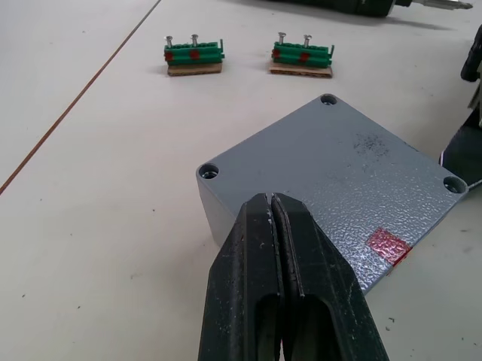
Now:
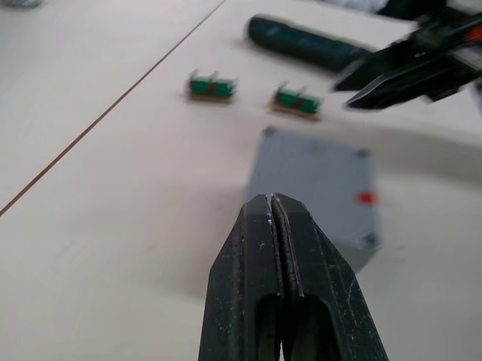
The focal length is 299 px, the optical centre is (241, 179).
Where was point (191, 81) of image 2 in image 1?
[166, 52]
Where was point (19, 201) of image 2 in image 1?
out of view
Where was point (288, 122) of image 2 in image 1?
[293, 84]
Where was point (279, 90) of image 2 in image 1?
[277, 46]
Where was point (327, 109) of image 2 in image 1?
[339, 60]
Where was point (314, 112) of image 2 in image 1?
[324, 66]
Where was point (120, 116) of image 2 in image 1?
[89, 107]
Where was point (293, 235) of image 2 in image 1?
on the gripper
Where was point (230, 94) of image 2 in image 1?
[220, 59]
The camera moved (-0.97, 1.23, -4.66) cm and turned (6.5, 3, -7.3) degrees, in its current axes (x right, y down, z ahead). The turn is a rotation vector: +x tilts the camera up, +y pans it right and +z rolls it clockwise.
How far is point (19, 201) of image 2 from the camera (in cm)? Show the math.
Match in image 1: out of view, so can't triangulate
Estimated depth ~ 19.3 cm
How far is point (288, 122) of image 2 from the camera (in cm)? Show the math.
Match in image 1: (293, 84)
Lens distortion: small
Corrected for the turn = (293, 84) rotated by (-6.5, -3, 7.3) degrees = (285, 127)
Parallax in y = 127 - 122 = 5 px, too small to triangulate
Estimated depth ~ 29.3 cm
